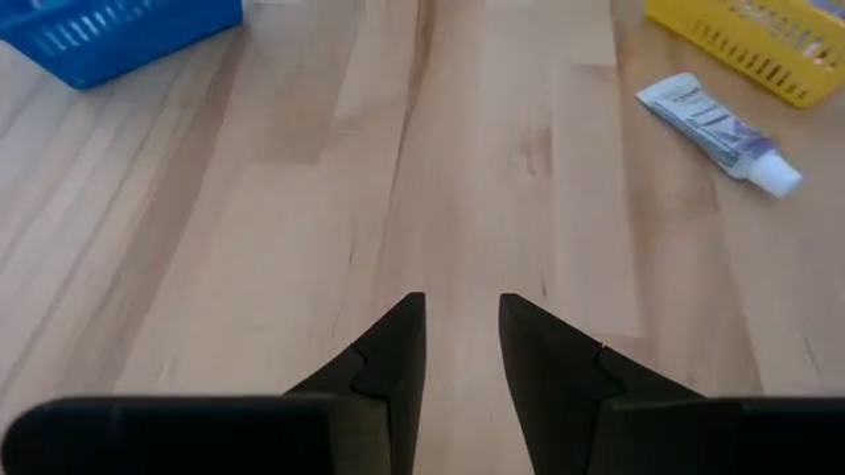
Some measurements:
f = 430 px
Query: What is the true length of the white toothpaste tube, not its size in pixels? (Unit: mm) Number only.
Result: 100
